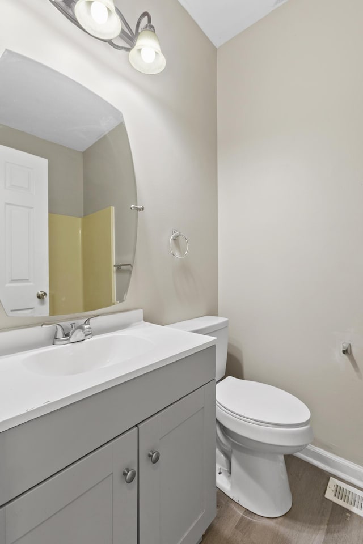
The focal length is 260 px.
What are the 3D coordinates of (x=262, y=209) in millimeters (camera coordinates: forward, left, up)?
(1661, -526, 405)

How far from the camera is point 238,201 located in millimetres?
1780

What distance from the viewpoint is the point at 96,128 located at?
1.11m

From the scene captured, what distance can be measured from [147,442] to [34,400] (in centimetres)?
37

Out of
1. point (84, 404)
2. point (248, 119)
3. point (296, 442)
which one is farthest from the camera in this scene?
point (248, 119)

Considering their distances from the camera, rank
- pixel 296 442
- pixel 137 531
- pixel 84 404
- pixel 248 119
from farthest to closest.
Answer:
pixel 248 119 > pixel 296 442 > pixel 137 531 > pixel 84 404

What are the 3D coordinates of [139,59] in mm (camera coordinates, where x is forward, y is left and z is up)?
(1192, 193, 988)

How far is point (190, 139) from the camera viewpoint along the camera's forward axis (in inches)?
64.8

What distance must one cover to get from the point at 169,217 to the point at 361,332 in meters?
1.18

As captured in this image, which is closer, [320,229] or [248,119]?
[320,229]

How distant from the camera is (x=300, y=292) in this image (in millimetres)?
1505

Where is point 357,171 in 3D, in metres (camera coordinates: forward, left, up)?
(1.32, -0.90, 0.51)

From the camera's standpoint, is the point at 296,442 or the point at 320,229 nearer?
the point at 296,442

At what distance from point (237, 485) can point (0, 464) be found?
3.78 ft

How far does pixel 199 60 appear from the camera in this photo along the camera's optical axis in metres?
1.72

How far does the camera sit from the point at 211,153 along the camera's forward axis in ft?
5.99

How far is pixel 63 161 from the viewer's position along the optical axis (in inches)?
39.3

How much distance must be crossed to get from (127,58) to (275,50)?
0.97 metres

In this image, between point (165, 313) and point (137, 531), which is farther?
point (165, 313)

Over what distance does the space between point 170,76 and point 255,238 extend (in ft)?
3.59

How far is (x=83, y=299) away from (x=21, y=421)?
0.59m

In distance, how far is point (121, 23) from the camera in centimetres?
109

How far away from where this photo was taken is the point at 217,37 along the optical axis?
181 cm
